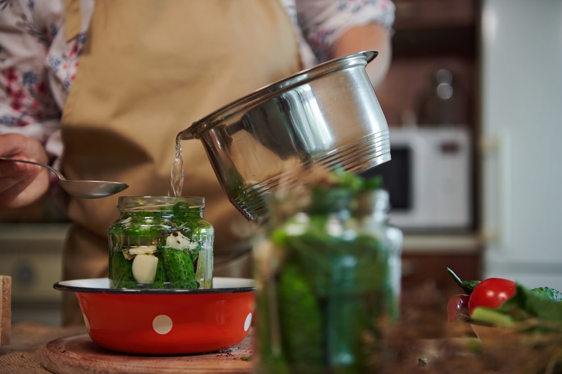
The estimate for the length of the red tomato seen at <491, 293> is 5 centimeters.
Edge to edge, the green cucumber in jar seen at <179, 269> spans 3 centimeters.
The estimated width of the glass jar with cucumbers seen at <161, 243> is 10 centimeters.
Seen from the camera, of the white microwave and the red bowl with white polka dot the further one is the white microwave.
